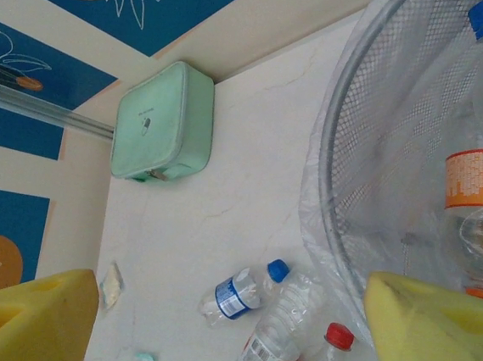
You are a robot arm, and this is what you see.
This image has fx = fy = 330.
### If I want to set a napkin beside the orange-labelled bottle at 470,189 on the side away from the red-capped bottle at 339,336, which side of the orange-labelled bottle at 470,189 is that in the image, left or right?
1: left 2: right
2

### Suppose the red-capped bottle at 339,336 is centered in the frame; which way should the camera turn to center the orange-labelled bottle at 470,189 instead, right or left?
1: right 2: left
1

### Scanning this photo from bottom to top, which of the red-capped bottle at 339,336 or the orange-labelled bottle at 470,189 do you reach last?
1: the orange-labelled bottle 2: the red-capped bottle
1

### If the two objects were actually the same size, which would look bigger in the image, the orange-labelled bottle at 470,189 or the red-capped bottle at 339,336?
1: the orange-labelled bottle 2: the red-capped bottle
1

